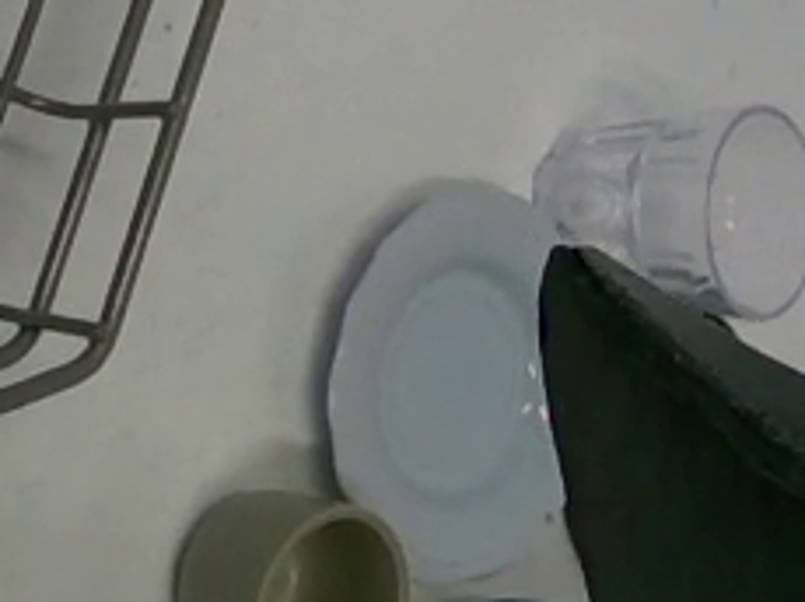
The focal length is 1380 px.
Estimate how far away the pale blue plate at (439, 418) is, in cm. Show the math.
Actual size ≈ 15.0 cm
Edge pixels: (438, 191), (449, 583)
Size in pixels = sqrt((449 - 438)^2 + (583 - 191)^2) = 392 px
Depth = focal length * actual size / size in pixels = 1380 * 15.0 / 392 = 52.8 cm
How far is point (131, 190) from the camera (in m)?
0.448
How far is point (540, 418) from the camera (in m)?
0.558
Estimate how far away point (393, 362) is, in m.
0.513
